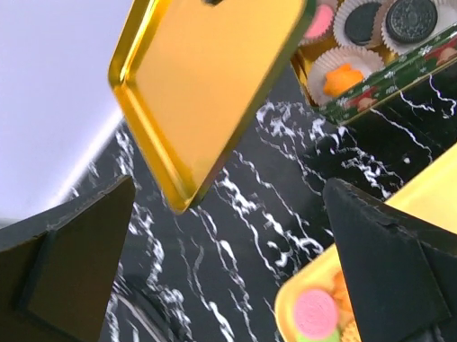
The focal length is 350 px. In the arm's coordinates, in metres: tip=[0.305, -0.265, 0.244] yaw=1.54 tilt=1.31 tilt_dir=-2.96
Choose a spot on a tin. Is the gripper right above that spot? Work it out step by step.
Tin: at (396, 73)
Spot straight below the gripper: (385, 239)
Offset right in the picture: about 0.040 m
Offset up in the picture: about 0.142 m
Picture right, in the arm's axes = (cos(yaw), sin(yaw)) = (cos(1.54), sin(1.54)) = (0.031, 1.000)
Picture up, in the arm's axes = (-sin(yaw), cos(yaw)) = (-1.000, 0.031)
Move = offset right * picture right + offset up * picture up = 0.040 * (0.031, 1.000) + 0.142 * (-1.000, 0.031) = (-0.141, 0.044) m
Target = tip + move = (0.305, -0.265) + (-0.141, 0.044) = (0.164, -0.221) m
Distance to move = sqrt((-0.141)^2 + 0.044^2) = 0.148 m
Lined up (within 0.02 m)? 0.148 >= 0.02, so no
